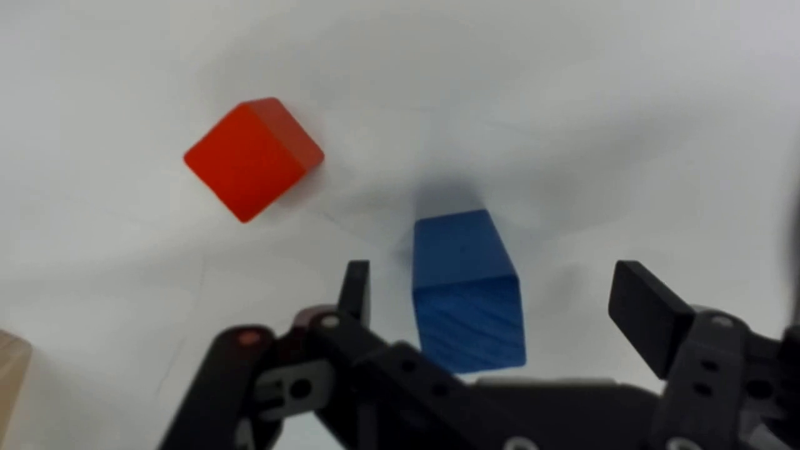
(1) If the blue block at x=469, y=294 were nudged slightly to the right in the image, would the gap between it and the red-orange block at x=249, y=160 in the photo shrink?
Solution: no
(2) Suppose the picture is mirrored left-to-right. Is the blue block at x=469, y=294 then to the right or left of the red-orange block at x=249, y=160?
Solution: left
